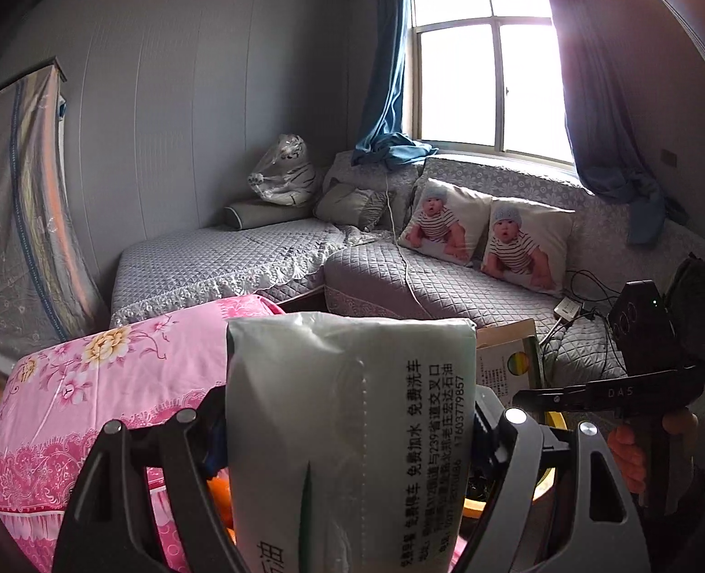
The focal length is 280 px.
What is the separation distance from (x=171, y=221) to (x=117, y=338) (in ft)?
4.798

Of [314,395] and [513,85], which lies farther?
[513,85]

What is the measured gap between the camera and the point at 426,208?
1.322 m

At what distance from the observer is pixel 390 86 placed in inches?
59.55

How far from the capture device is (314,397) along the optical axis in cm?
7.5

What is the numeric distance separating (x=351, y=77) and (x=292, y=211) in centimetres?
143.0

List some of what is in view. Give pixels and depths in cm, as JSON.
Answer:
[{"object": "tissue pack", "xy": [348, 426], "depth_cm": 7.2}]

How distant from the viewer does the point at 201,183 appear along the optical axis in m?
1.620

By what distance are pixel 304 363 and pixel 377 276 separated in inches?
38.59

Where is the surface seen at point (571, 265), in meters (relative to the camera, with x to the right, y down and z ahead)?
(0.983, -0.092, 0.970)

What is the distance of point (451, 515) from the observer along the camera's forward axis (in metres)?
0.065

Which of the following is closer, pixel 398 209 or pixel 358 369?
pixel 358 369

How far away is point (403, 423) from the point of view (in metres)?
0.073

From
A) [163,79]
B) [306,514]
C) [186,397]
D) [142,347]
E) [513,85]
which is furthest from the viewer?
[513,85]

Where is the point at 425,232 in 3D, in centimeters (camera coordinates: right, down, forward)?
(34.5, -25.7, 128.5)

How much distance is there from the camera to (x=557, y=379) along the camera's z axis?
0.603 meters

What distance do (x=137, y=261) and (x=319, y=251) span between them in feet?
3.253

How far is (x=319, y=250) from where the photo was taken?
130.1 centimetres
